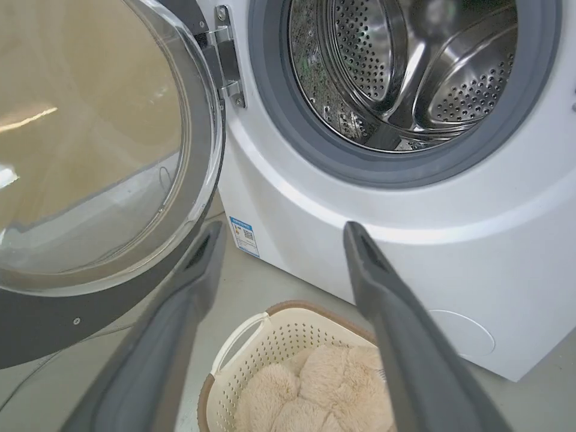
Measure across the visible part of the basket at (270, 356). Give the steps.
Real span: about 22.6 cm
Edges: (199, 400), (337, 316)
Apparent span = sqrt((337 - 199)^2 + (400 - 316)^2) = 162 px
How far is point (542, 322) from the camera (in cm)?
36.5
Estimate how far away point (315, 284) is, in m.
0.635
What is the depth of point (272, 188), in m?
0.528
